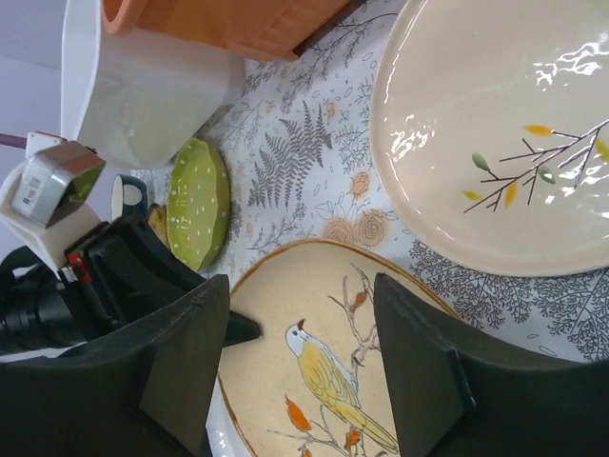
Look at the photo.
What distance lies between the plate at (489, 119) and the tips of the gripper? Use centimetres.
~15.7cm.

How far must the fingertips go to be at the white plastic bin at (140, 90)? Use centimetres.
~35.5cm.

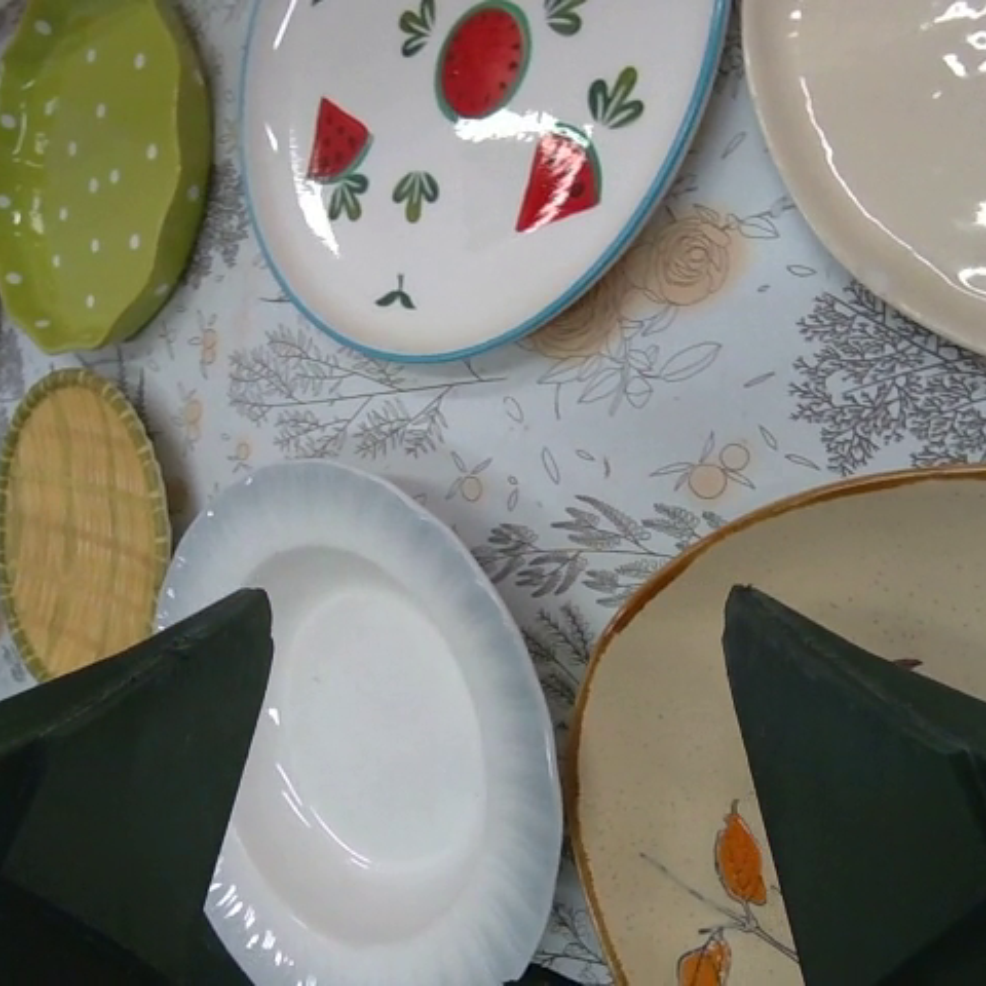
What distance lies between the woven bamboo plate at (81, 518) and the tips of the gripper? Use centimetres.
~37.1cm.

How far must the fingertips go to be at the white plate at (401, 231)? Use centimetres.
~19.3cm.

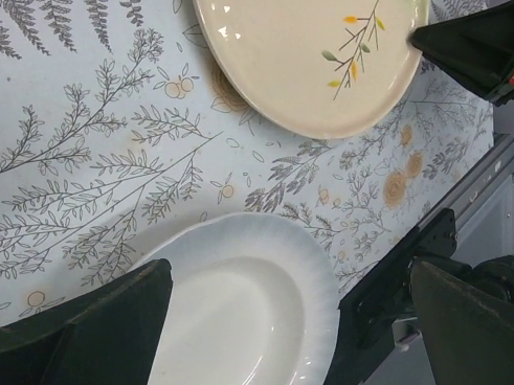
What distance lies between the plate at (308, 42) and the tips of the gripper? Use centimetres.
~22.5cm.

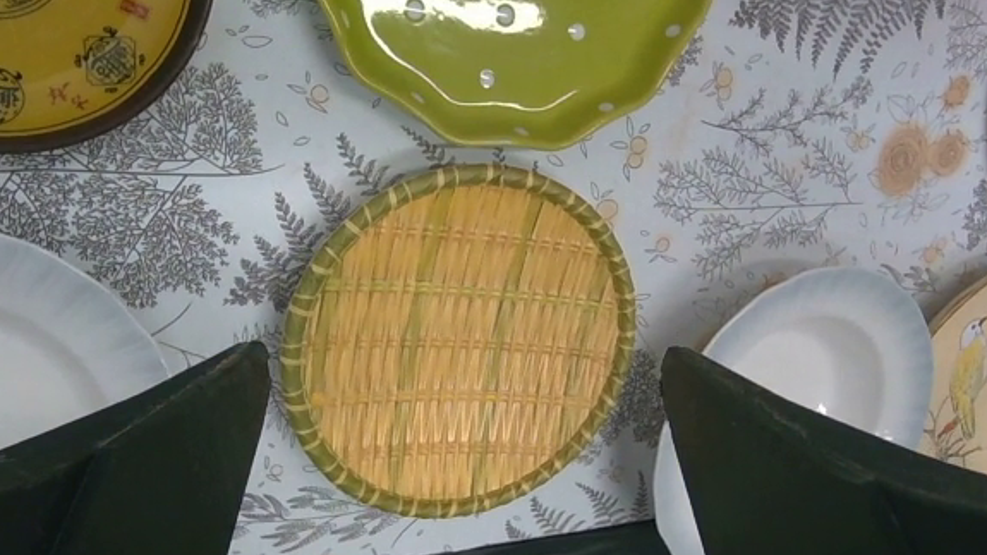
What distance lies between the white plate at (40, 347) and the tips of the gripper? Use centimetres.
~20.5cm.

